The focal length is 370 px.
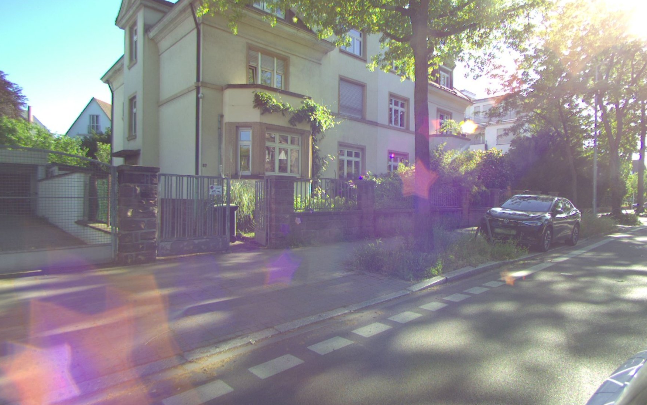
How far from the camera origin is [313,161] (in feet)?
54.6

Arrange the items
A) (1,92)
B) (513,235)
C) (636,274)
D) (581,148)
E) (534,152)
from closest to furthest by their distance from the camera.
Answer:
(636,274) < (513,235) < (534,152) < (581,148) < (1,92)

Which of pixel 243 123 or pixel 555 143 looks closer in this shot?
pixel 243 123

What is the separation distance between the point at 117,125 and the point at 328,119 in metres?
13.3

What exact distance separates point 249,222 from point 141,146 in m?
7.09

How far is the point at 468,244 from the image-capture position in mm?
8903

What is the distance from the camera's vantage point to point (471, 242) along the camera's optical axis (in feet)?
29.5

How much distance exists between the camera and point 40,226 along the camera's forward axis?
1301 cm

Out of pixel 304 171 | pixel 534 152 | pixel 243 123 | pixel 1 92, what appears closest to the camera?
pixel 243 123

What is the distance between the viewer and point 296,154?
16229 millimetres

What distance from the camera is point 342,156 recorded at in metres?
18.3

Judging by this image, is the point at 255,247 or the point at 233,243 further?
the point at 233,243

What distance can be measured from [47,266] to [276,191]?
478cm

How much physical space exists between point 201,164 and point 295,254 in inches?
261

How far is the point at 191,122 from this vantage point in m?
13.7

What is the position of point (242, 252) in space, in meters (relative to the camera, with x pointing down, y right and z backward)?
(1.09, -1.84, -8.36)

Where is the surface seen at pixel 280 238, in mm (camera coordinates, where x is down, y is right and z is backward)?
(887, -1099, -9332)

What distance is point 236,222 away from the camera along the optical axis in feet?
39.0

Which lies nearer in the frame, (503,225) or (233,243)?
(233,243)

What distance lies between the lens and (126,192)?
6.86 m

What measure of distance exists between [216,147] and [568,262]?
446 inches

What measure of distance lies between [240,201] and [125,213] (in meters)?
5.54

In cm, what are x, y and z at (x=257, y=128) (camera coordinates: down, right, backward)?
(-259, -239, -1327)
